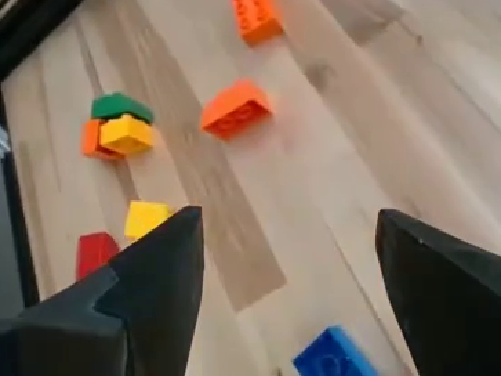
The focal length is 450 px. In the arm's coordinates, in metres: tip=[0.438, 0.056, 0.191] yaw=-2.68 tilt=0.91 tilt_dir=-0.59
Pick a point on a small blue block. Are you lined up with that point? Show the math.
Small blue block: at (336, 369)
Going straight down, the gripper lands at: (444, 289)
Gap right in the image ~ -0.062 m
Gap up in the image ~ -0.043 m
Image right, in the arm's axes = (cos(yaw), sin(yaw)) = (cos(-2.68), sin(-2.68)) = (-0.895, -0.445)
Image up, in the arm's axes = (-sin(yaw), cos(yaw)) = (0.445, -0.895)
Move = gap right * image right + gap up * image up = -0.062 * (-0.895, -0.445) + (-0.043) * (0.445, -0.895) = (0.036, 0.066) m
New position = tip + move = (0.438, 0.056) + (0.036, 0.066) = (0.474, 0.122) m
Length of the move = sqrt(0.036**2 + 0.066**2) = 0.075 m
Lined up (within 0.02 m)? 0.075 >= 0.02, so no
